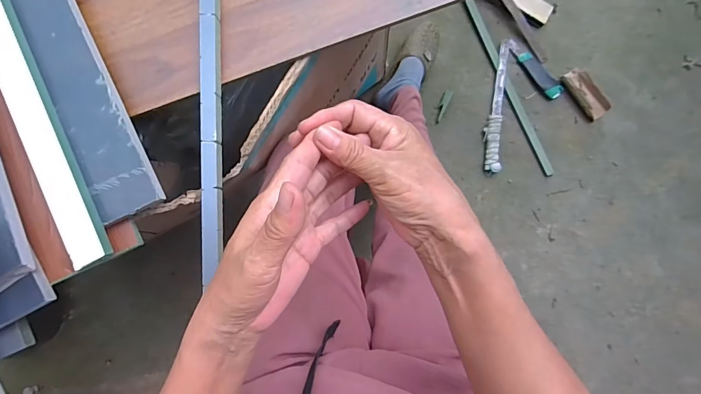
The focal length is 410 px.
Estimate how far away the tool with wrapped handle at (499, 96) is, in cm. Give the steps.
Endpoints: (506, 40), (489, 173)
Actual size ≈ 30.8 cm
Apparent size = √((506 - 489)² + (173 - 40)²) = 134 px
Depth = focal length × actual size / apparent size = 410 × 30.8 / 134 = 94.2 cm
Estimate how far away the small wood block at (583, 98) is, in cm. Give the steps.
Endpoints: (569, 71), (603, 116)
Actual size ≈ 12.7 cm
Apparent size = √((603 - 569)² + (116 - 71)²) = 56 px
Depth = focal length × actual size / apparent size = 410 × 12.7 / 56 = 93.0 cm
